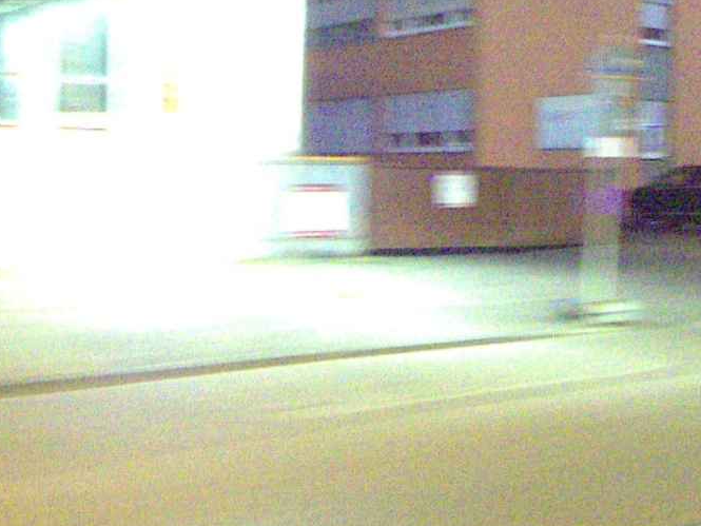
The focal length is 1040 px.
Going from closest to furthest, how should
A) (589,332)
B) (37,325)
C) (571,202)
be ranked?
(37,325) → (589,332) → (571,202)

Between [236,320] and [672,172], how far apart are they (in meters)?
19.5

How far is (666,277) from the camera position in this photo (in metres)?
16.1

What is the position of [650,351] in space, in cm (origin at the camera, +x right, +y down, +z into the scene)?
(271, 75, 1016)

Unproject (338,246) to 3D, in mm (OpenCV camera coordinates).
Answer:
(-259, -292, 18548)

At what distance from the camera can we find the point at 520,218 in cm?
2141

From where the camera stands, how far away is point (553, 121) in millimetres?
24674

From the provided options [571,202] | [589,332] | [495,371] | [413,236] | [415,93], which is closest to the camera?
[495,371]

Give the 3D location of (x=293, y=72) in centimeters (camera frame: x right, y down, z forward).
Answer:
(-68, -216, 1211)

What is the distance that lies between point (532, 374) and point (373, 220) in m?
10.7

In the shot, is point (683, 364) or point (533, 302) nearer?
point (683, 364)

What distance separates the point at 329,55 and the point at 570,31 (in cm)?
700

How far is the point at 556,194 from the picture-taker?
2212 centimetres

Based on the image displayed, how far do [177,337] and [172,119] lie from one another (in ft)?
18.6

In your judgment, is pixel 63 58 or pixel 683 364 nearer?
pixel 683 364

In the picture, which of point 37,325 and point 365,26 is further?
point 365,26

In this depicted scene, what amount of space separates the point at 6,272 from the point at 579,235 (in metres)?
12.5

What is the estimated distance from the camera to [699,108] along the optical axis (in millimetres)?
31822

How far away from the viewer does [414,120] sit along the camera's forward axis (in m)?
28.5

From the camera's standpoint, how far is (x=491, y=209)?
68.3ft

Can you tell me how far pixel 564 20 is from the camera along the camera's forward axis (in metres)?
27.9

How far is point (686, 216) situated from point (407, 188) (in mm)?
10241

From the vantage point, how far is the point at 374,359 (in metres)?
9.25
